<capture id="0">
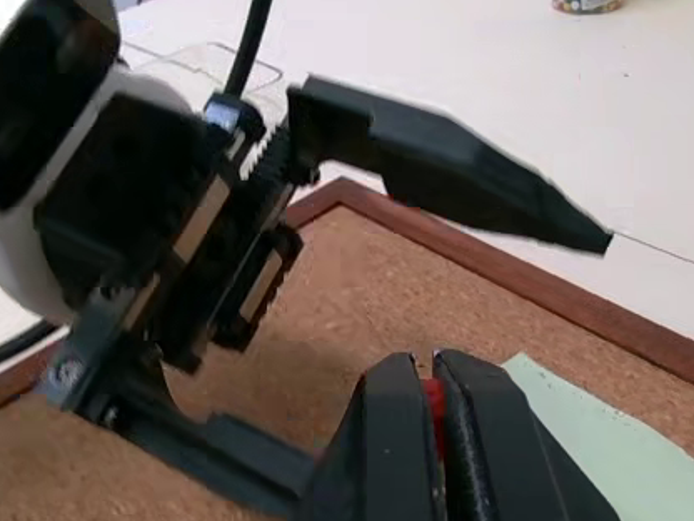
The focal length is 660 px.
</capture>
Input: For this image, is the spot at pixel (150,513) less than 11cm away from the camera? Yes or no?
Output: no
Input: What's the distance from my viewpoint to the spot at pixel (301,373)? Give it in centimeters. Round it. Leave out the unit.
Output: 25
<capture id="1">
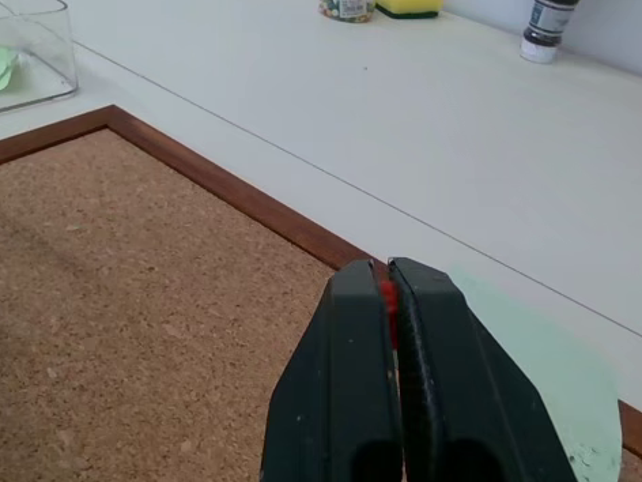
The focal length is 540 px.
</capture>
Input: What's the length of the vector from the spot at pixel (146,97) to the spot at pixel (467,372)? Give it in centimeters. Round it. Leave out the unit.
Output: 34
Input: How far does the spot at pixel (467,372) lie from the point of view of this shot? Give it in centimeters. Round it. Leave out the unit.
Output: 7
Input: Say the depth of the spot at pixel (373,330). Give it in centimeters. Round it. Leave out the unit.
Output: 7
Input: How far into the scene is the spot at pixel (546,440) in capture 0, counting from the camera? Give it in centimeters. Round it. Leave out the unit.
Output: 7
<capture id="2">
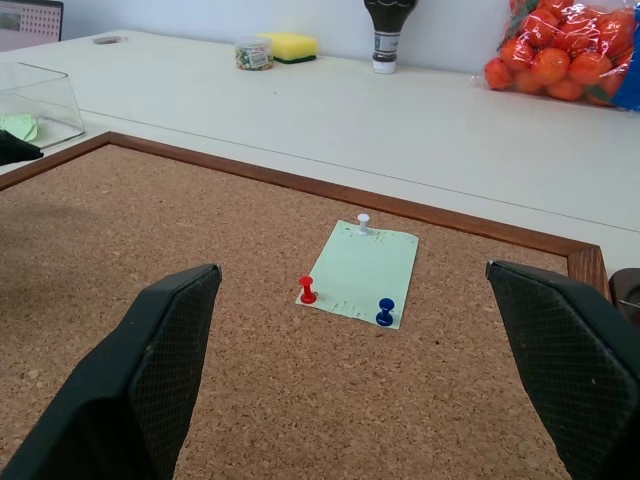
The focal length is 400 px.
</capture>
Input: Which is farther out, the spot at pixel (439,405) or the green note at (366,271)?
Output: green note at (366,271)
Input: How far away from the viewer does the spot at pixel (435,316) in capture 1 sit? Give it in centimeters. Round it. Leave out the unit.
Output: 8
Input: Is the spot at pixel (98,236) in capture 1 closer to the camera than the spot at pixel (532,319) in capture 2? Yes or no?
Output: no
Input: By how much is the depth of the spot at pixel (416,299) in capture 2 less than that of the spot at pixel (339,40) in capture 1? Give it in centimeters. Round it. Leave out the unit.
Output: 31
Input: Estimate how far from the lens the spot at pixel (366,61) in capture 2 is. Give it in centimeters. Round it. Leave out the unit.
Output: 67
